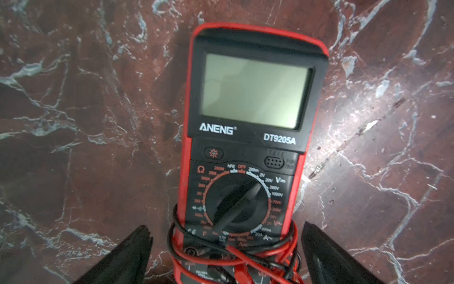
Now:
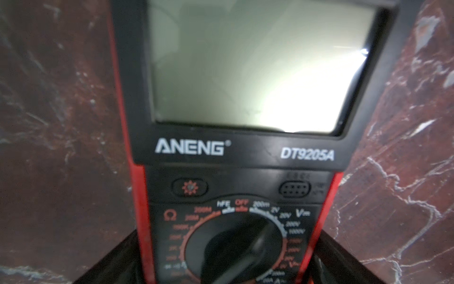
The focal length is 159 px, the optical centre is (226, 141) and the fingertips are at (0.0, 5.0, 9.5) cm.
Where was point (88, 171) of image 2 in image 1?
[143, 161]
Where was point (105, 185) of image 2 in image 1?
[152, 171]
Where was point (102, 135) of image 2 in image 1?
[154, 138]
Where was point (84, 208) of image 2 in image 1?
[138, 188]
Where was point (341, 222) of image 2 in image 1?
[325, 207]
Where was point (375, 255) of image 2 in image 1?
[366, 244]
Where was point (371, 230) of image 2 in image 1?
[354, 216]
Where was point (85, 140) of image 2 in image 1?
[145, 141]
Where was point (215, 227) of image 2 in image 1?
[225, 183]
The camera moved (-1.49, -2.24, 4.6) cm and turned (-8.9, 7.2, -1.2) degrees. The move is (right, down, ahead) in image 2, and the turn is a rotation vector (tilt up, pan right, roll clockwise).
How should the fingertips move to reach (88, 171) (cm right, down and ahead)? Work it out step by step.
Same point in image 1: (143, 161)
Lens distortion: small
With the camera's turn undone = (143, 161) rotated by (8.9, -7.2, 1.2) degrees = (116, 135)
Disparity in y = 135 - 171 = -36 px
Pixels from centre = 135 - 141 = -6 px
Depth = (focal length * move down - pixels from centre * move ahead) / disparity = (159 * (-2.24) - (-6) * 4.6) / (-36) = (-356.16 - (-27.6)) / (-36) = -328.56 / (-36) = 9.1 cm
Right of the camera = (x - centre x) * depth / focal length = (88 - 226) * 9.1 / 159 = -7.9 cm
Down from the camera = (y - centre y) * depth / focal length = (171 - 141) * 9.1 / 159 = 1.7 cm
From the fingertips = (right, down, depth) - fingertips = (-7.9, 1.7, 9.1) - (0.0, 5.0, 9.5) = (-7.9, -3.3, -0.4) cm
If I closed now, would that point be between the fingertips? no
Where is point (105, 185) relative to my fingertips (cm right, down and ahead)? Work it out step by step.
Same point in image 1: (152, 171)
Lens distortion: small
With the camera's turn undone = (152, 171) rotated by (8.9, -7.2, 1.2) degrees = (127, 145)
Disparity in y = 145 - 185 = -40 px
Pixels from centre = 145 - 141 = 4 px
Depth = (focal length * move down - pixels from centre * move ahead) / disparity = (159 * (-2.24) - 4 * 4.6) / (-40) = (-356.16 - 18.4) / (-40) = -374.56 / (-40) = 9.4 cm
Right of the camera = (x - centre x) * depth / focal length = (105 - 226) * 9.4 / 159 = -7.2 cm
Down from the camera = (y - centre y) * depth / focal length = (185 - 141) * 9.4 / 159 = 2.6 cm
From the fingertips = (right, down, depth) - fingertips = (-7.2, 2.6, 9.4) - (0.0, 5.0, 9.5) = (-7.2, -2.4, -0.1) cm
If I closed now, would that point be between the fingertips? no
